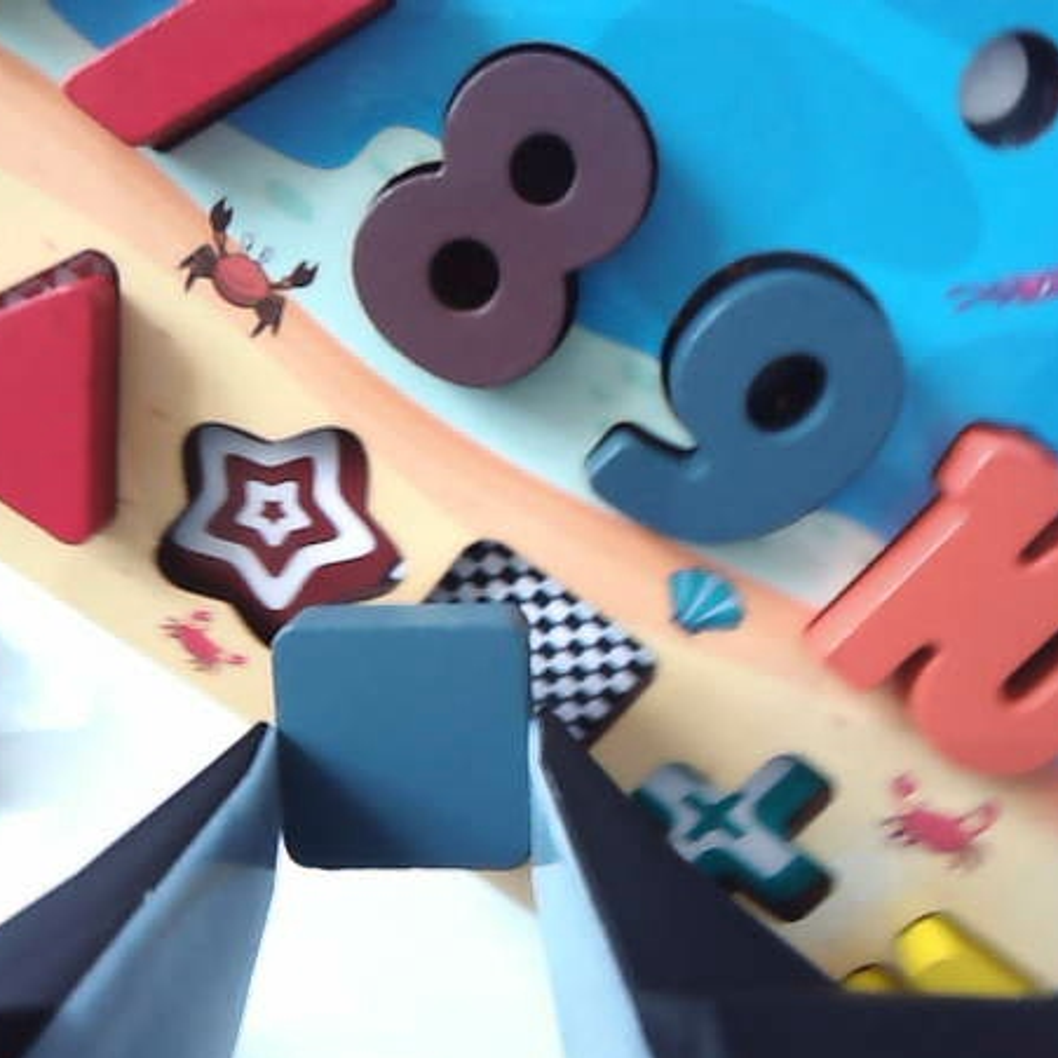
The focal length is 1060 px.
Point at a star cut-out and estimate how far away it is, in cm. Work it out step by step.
Position in the image: (270, 524)
Edges: (168, 528), (388, 537)
Apparent size = √((388 - 168)² + (537 - 528)²) = 220 px
True size ≈ 3.3 cm
Depth = focal length × true size / apparent size = 1060 × 3.3 / 220 = 15.9 cm
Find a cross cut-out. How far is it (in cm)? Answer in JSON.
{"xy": [733, 826], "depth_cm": 17.5}
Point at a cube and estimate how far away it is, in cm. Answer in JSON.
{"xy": [402, 735], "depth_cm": 11.7}
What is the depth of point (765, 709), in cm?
16.1
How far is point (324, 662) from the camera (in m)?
0.116
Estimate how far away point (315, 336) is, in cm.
14.3
